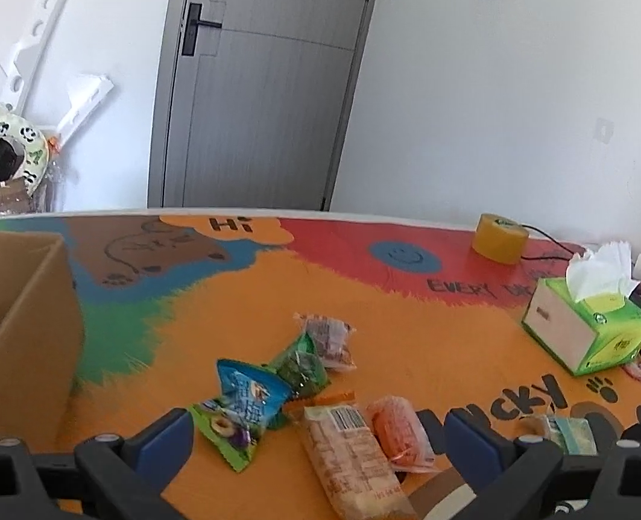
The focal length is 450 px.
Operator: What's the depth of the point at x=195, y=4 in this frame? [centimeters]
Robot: ~155.9 cm
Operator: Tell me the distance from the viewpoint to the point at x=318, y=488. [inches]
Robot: ~9.0 in
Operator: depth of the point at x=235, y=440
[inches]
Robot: ~9.4 in
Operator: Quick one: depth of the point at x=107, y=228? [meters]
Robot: ~0.478 m
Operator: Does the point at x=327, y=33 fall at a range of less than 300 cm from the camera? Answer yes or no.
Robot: yes
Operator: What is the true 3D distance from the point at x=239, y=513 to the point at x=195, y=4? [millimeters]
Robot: ~1852 mm
